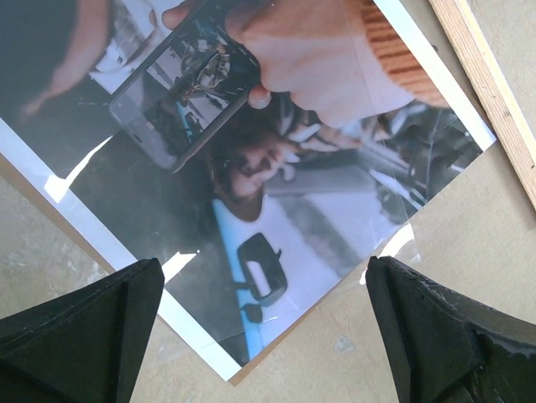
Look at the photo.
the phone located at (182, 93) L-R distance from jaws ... 68 millimetres left
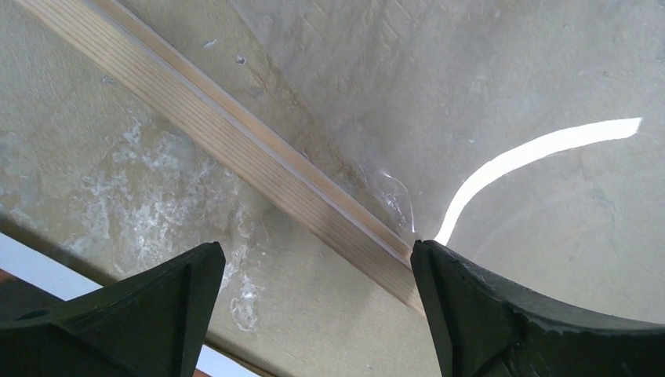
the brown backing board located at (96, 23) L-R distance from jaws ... 74 millimetres left
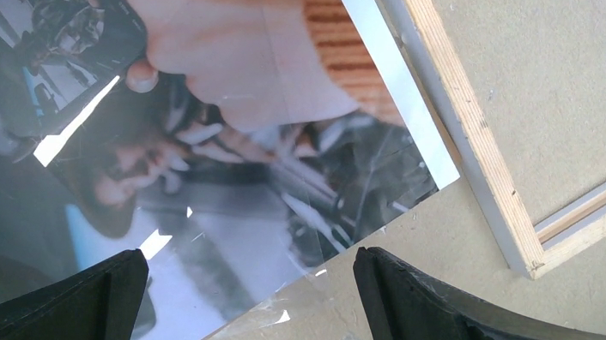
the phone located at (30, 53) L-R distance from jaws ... 121 millimetres left
